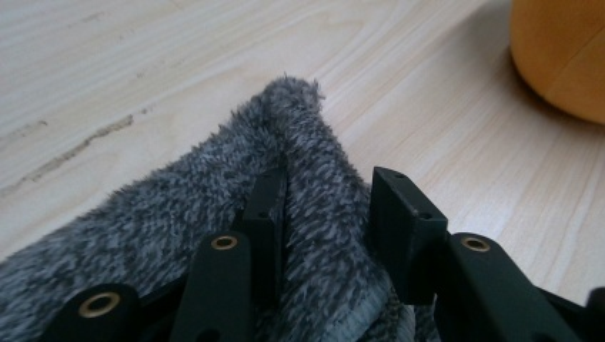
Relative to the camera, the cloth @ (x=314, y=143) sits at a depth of 0.105 meters.
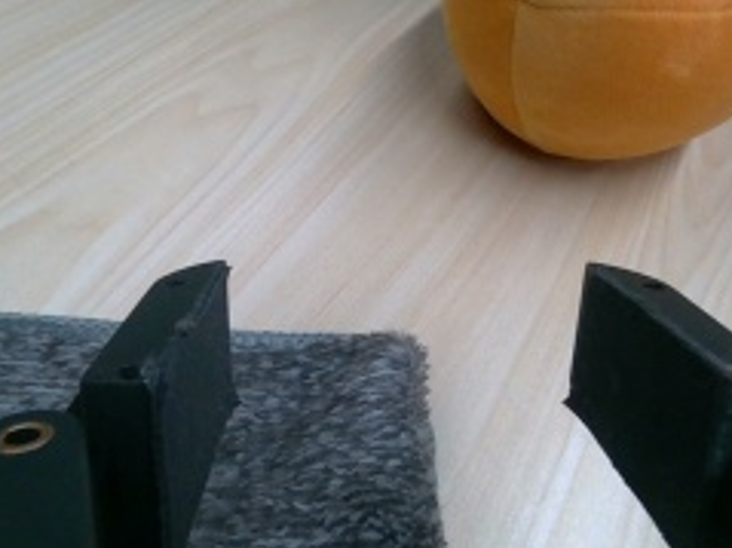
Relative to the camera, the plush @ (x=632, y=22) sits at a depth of 0.198 meters.
